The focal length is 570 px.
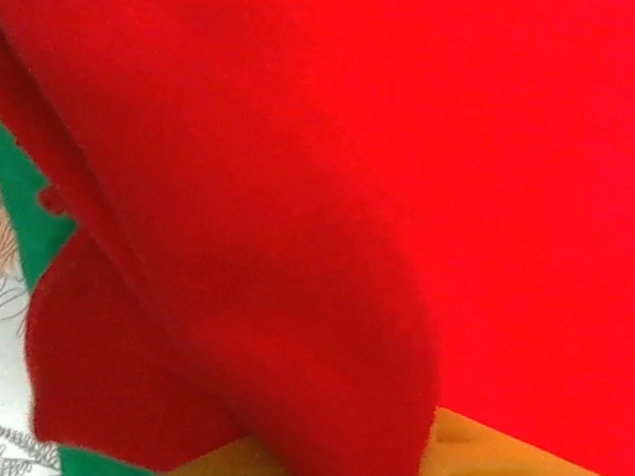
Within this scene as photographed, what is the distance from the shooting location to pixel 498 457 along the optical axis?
0.07 m

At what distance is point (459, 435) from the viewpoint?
0.08 m

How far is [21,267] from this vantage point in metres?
0.19

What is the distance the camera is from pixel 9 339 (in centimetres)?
18.6

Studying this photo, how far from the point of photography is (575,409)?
124 millimetres
